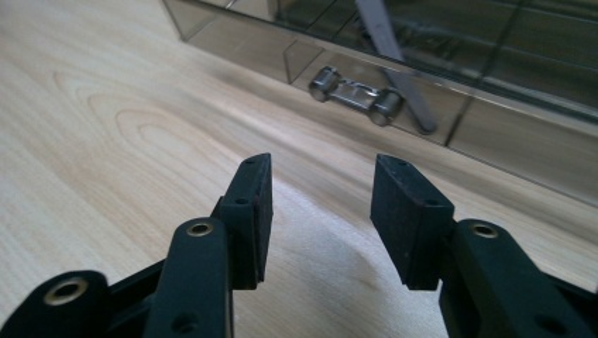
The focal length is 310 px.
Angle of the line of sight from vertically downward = 37°
